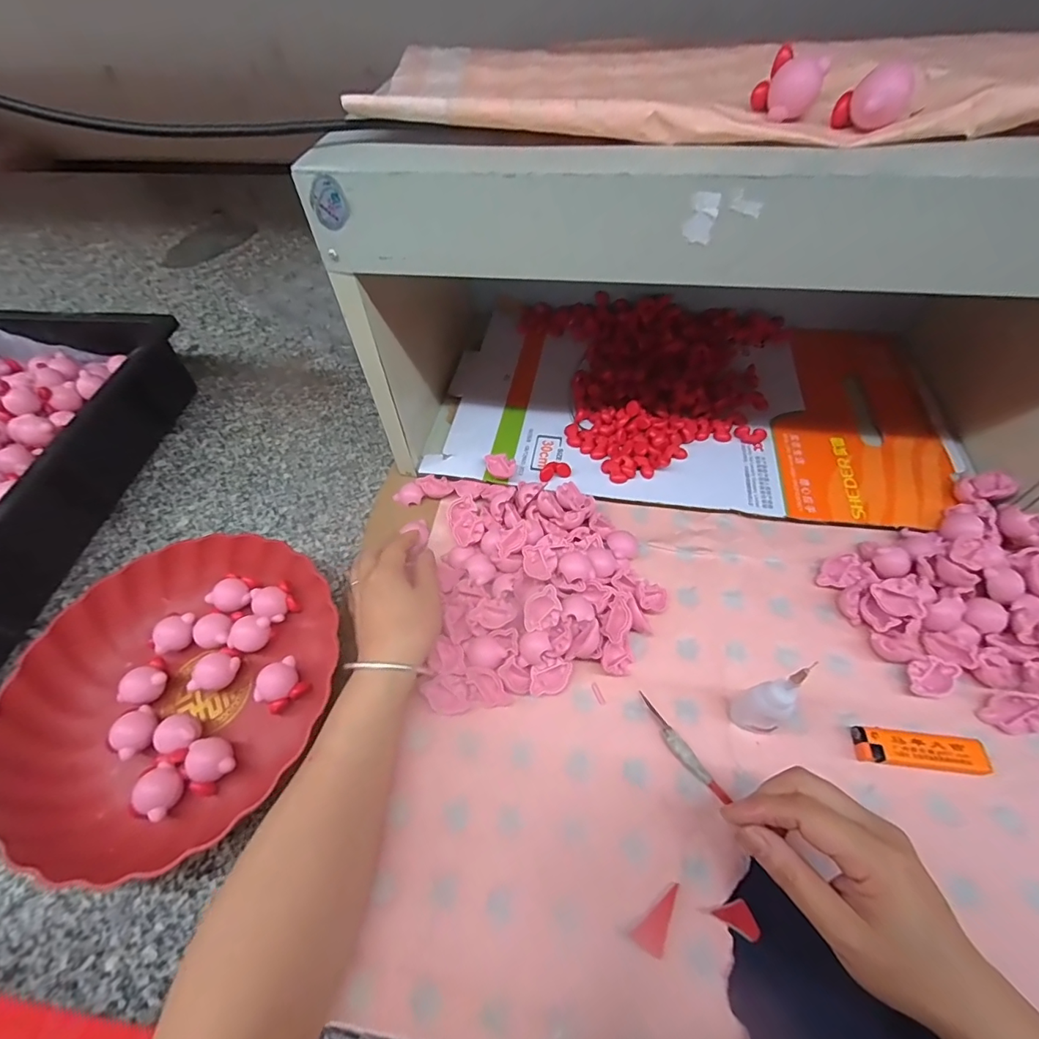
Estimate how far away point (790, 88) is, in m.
0.29
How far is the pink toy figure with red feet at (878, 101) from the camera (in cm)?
27.9
